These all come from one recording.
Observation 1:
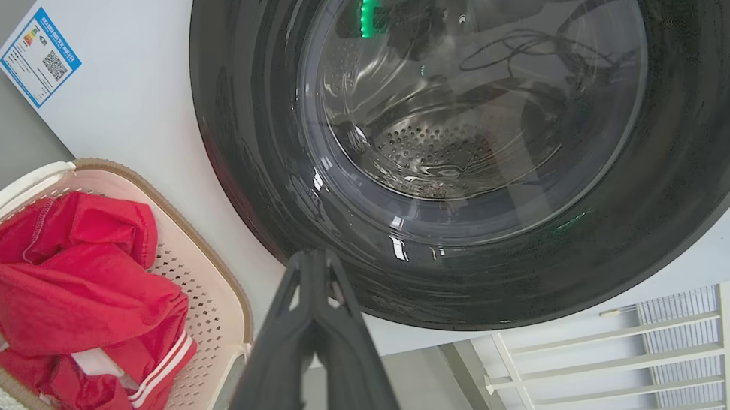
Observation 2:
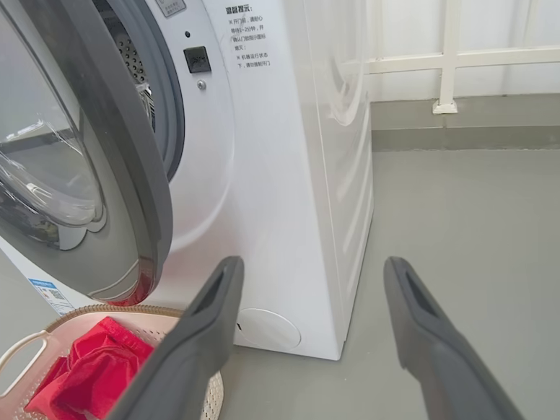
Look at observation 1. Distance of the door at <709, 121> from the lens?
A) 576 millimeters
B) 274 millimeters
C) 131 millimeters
B) 274 millimeters
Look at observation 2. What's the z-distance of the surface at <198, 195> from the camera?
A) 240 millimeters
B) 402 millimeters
B) 402 millimeters
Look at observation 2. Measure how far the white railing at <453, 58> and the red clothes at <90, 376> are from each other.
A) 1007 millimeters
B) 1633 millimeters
A) 1007 millimeters
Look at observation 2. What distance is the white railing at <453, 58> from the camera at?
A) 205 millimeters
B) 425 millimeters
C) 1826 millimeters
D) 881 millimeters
D) 881 millimeters
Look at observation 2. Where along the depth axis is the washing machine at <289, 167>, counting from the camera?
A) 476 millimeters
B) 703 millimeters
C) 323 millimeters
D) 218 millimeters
C) 323 millimeters
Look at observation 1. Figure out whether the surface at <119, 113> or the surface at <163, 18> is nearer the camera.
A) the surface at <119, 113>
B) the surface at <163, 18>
B) the surface at <163, 18>
